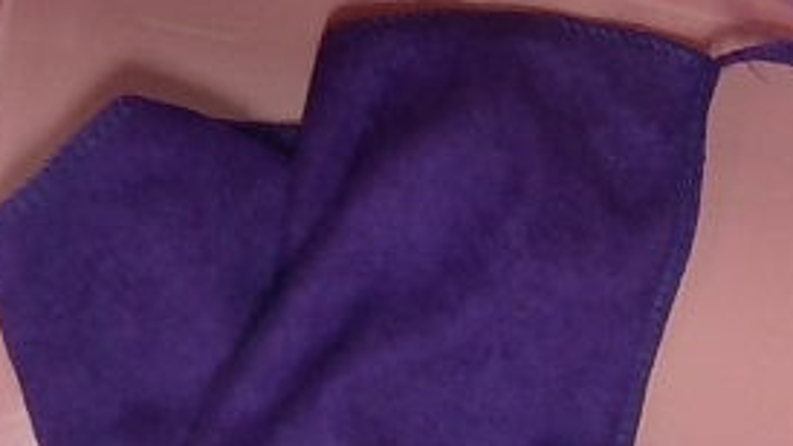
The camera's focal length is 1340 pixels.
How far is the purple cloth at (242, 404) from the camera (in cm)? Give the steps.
True size ≈ 17.3 cm
Endpoints: (26, 403), (637, 406)
Size in pixels = √((637 − 26)² + (406 − 403)²) = 611 px
Distance = focal length × true size ÷ size in pixels = 1340 × 17.3 ÷ 611 = 37.9 cm
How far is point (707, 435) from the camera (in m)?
0.403
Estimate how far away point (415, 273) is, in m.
0.360
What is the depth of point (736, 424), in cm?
40.4
